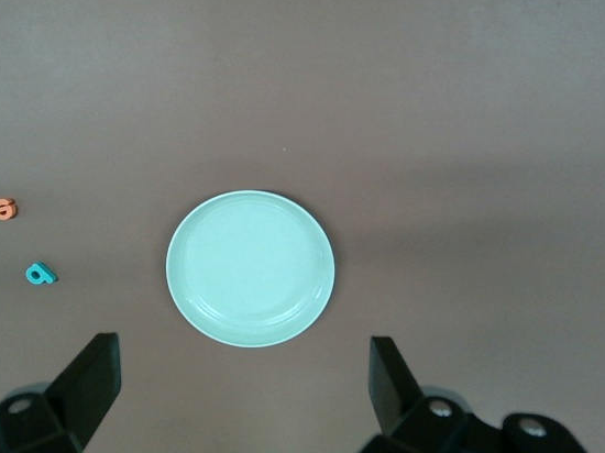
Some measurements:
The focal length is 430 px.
Prompt: How much approach distance remains between the fingertips and the blue plate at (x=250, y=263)?
Response: Roughly 13.8 in

